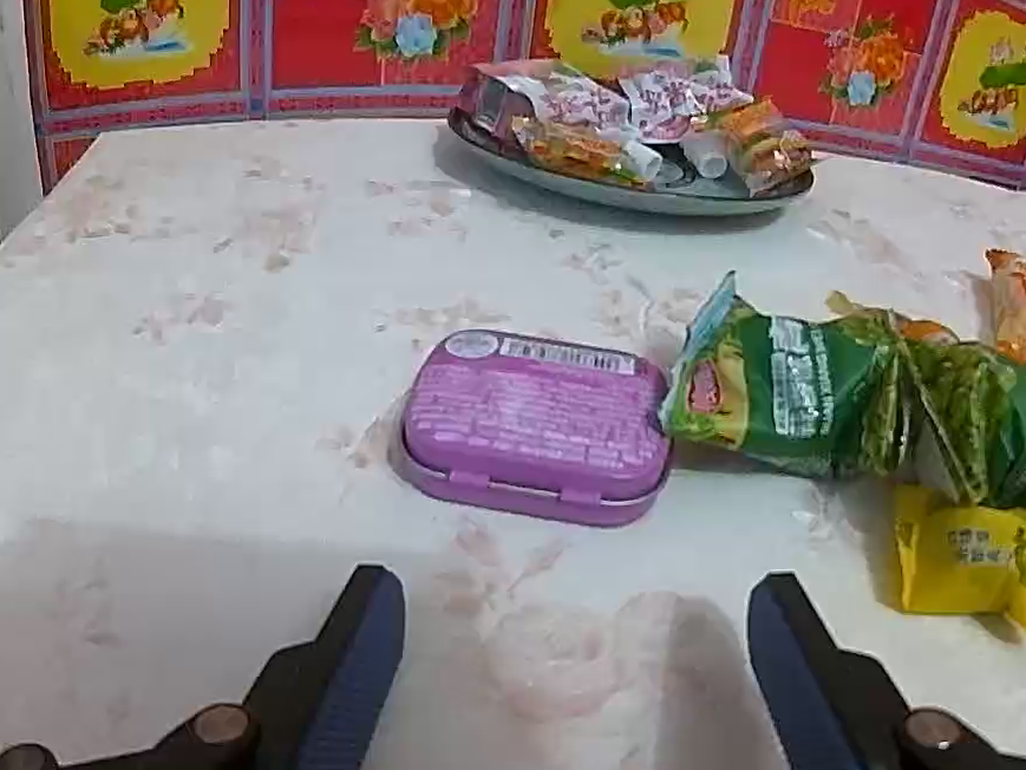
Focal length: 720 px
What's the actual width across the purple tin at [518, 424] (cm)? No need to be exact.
6 centimeters
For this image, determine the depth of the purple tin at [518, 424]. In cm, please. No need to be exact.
15 centimeters
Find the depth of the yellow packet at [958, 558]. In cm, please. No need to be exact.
13 centimeters
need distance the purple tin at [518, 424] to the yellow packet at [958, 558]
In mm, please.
98 millimeters
